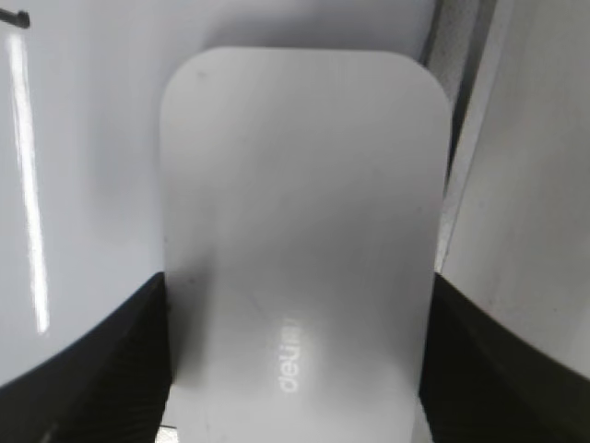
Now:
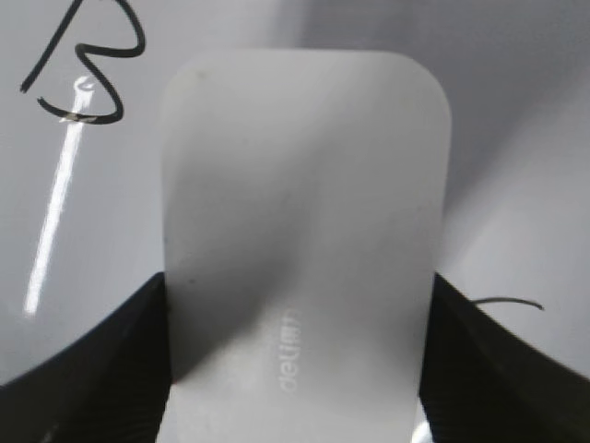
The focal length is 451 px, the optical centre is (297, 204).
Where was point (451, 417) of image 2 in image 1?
on the gripper
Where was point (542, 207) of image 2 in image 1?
out of view
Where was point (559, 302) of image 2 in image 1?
out of view
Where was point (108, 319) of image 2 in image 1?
on the gripper
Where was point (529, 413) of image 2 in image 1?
on the gripper
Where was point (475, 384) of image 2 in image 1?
on the gripper
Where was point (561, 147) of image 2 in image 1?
out of view
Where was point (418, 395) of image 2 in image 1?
on the gripper
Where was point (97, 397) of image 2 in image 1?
on the gripper
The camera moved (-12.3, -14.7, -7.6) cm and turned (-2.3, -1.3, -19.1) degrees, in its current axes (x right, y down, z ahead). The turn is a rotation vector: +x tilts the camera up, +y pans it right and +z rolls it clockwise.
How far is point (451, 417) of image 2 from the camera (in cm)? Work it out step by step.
Match in image 1: it moves with the camera, so can't triangulate
Depth ≈ 9.2 cm
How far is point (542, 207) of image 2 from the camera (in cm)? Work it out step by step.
Match in image 1: out of view, so can't triangulate
Depth ≈ 17.0 cm
